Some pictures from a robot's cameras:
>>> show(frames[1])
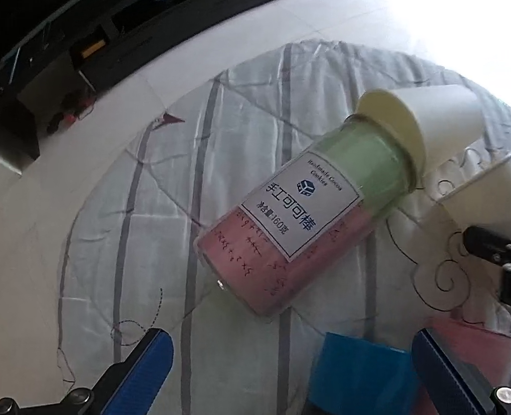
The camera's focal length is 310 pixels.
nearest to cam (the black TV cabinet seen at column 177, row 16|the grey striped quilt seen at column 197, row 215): the grey striped quilt
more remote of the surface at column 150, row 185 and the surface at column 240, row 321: the surface at column 150, row 185
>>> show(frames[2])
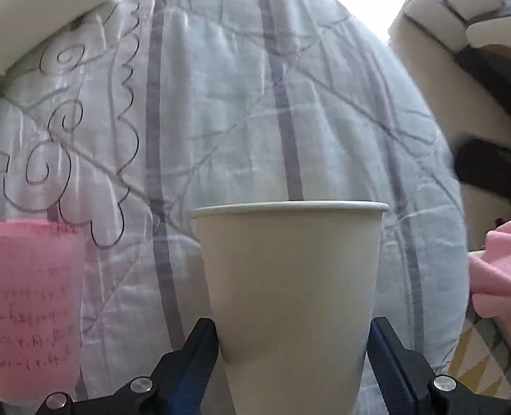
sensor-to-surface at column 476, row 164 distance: 9.2 cm
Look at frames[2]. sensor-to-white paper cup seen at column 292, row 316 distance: 8.5 cm
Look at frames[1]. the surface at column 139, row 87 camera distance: 133.1 cm
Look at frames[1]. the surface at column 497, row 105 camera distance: 24.1 cm
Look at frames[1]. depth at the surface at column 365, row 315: 19.5 cm
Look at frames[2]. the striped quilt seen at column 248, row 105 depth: 16.1 cm
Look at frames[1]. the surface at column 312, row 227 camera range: 15.9 cm
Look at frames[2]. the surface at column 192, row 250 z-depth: 14.4 cm
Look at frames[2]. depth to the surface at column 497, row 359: 51.3 cm
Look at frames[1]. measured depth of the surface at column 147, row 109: 126.5 cm
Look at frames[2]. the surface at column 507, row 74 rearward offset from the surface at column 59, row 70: 84.9 cm
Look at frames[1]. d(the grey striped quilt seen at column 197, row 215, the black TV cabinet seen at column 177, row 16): 141.1 cm
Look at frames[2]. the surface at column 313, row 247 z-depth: 8.2 cm
